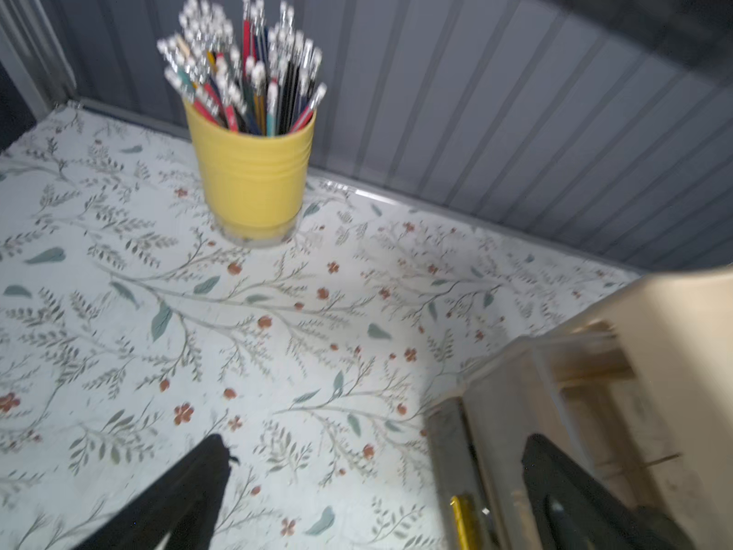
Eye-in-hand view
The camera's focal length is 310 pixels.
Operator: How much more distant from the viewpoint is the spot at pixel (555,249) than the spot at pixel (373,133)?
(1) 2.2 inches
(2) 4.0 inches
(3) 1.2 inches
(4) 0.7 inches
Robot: (2)
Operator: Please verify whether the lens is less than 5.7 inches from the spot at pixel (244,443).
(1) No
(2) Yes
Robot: (1)
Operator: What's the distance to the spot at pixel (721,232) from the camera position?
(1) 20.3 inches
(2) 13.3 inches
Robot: (1)
